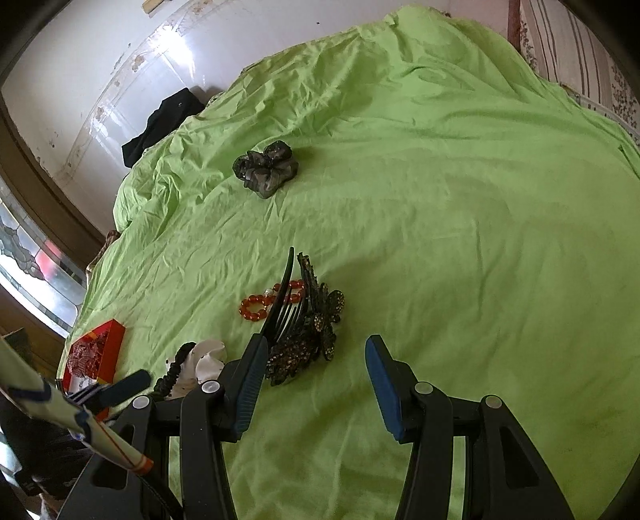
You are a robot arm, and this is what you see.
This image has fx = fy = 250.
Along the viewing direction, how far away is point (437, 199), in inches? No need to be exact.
It's about 8 inches away.
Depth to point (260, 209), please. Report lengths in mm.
322 millimetres from the camera.
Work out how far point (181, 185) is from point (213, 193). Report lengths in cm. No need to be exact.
Straight line: 13 centimetres.
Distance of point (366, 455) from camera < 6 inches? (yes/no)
Yes
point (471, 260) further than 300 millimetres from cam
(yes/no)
No
